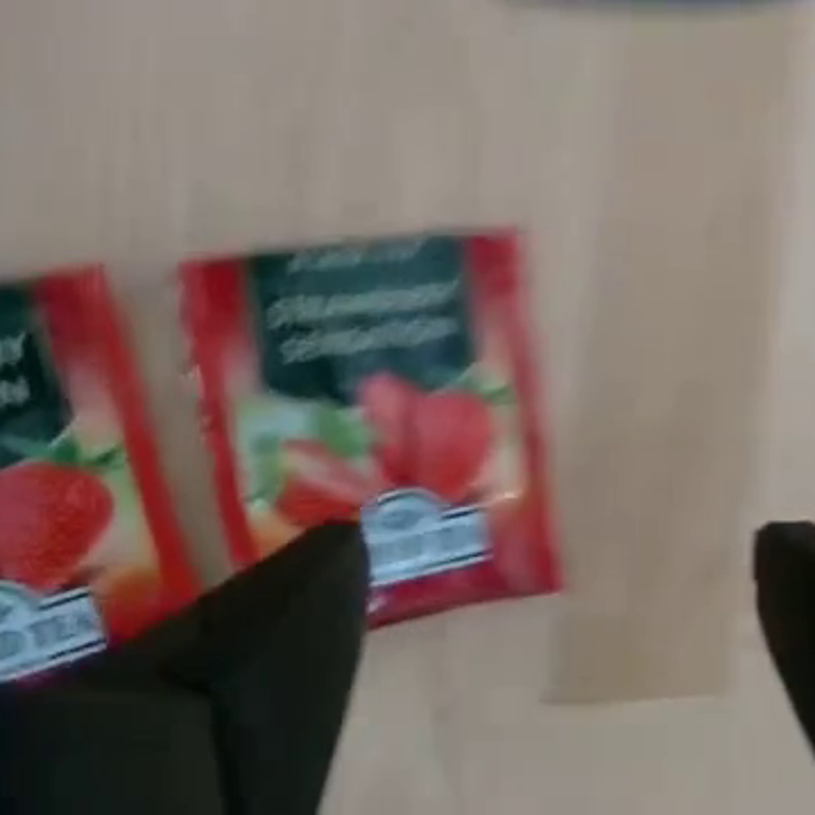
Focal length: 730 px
(1) How far should the jaws open to grab the red-and-green tea packet at [363, 361]?
[a] 0.037 meters
[b] 0.065 meters
[c] 0.022 meters
[d] 0.013 meters
Solution: [b] 0.065 meters
